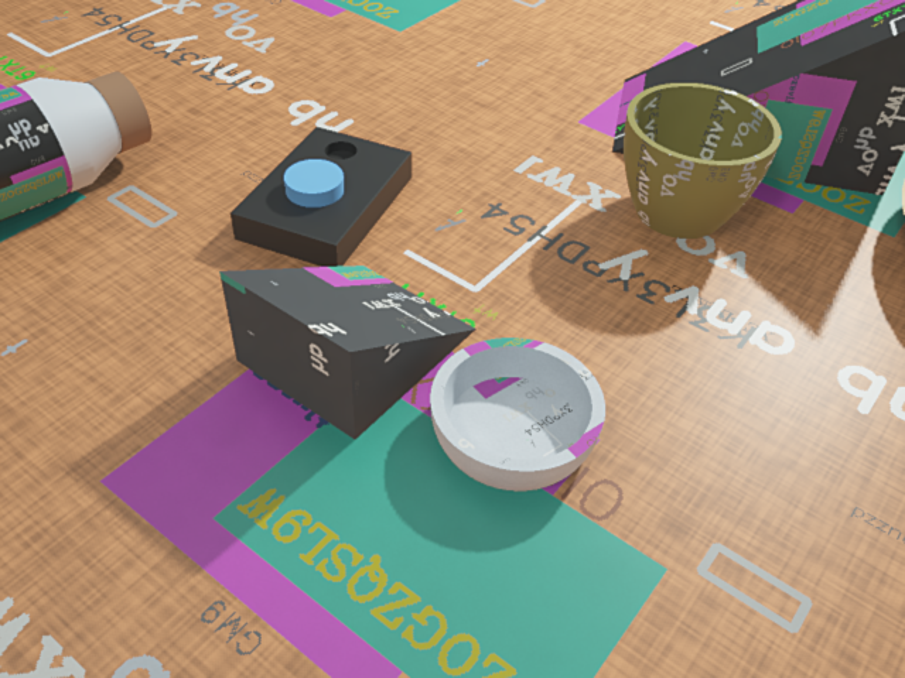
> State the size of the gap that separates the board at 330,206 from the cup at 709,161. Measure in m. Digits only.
0.09
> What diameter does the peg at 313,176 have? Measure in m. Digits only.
0.02
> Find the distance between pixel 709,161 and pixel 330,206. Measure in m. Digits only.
0.14
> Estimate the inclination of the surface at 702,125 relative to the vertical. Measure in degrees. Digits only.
11
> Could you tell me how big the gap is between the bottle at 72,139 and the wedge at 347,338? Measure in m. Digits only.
0.10
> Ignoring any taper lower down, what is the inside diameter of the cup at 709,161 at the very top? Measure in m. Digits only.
0.05
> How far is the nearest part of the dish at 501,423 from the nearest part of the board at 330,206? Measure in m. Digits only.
0.07
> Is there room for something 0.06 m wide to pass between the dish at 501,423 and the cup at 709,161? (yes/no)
yes
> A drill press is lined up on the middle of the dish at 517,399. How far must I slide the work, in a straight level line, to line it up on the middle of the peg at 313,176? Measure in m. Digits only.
0.13
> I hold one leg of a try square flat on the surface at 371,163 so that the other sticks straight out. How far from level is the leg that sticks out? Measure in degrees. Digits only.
90
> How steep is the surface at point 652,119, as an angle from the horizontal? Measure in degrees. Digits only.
82
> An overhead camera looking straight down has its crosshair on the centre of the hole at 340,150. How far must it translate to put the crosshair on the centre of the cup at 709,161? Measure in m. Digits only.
0.14
